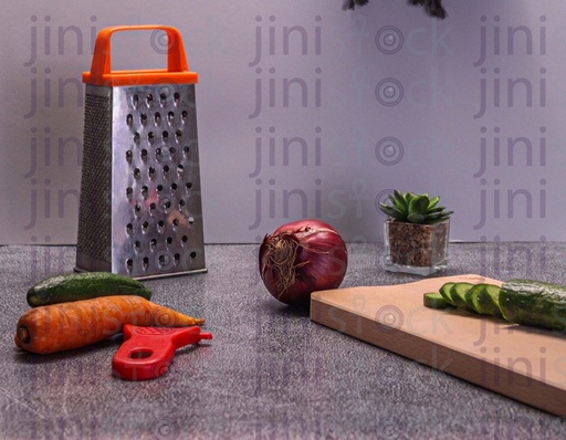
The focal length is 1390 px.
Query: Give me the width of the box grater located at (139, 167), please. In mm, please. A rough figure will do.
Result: about 107 mm
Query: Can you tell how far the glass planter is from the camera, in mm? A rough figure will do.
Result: about 1311 mm
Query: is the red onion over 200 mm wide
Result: nope
